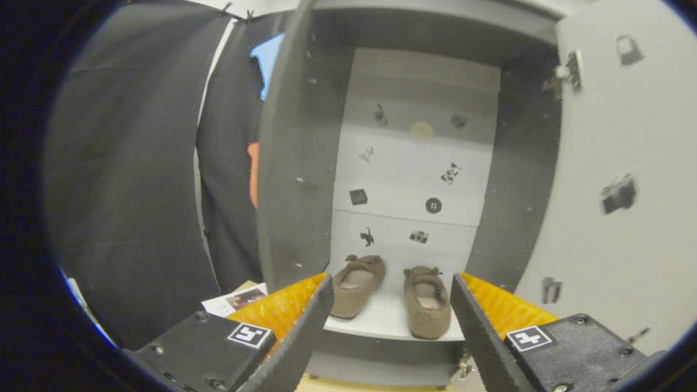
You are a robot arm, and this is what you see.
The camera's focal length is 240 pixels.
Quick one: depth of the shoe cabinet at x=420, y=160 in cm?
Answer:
Close to 50.0cm.
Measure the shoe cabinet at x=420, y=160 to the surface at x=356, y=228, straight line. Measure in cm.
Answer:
Straight line: 23.0cm.
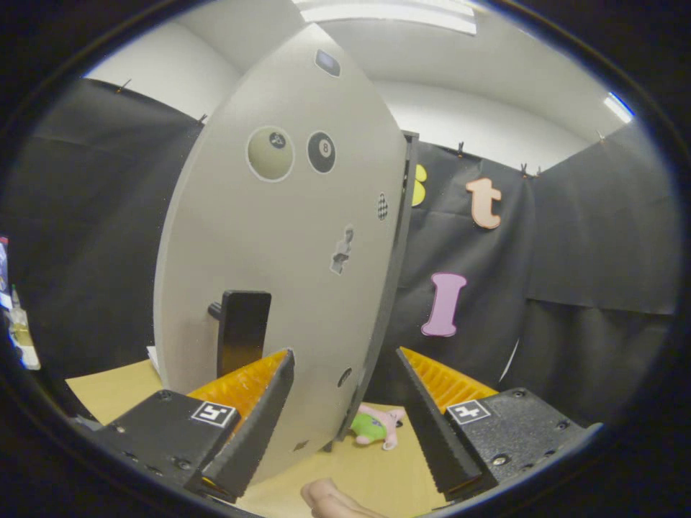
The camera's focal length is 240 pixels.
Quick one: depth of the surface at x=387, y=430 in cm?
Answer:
Close to 49.2cm.
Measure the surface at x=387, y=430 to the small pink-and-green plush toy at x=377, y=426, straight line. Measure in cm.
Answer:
Straight line: 4.1cm.
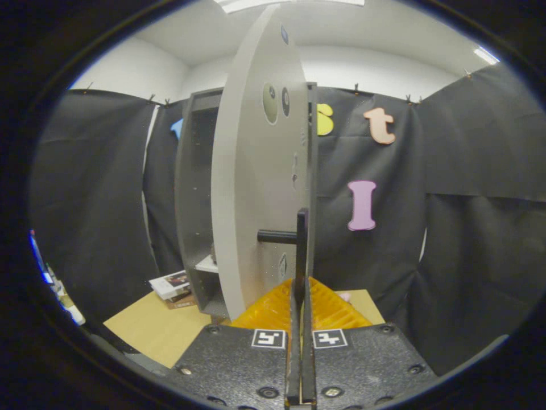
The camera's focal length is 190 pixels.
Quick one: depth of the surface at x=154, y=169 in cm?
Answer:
Close to 102.3cm.
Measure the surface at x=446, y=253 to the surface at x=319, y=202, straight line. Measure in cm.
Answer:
Straight line: 75.7cm.
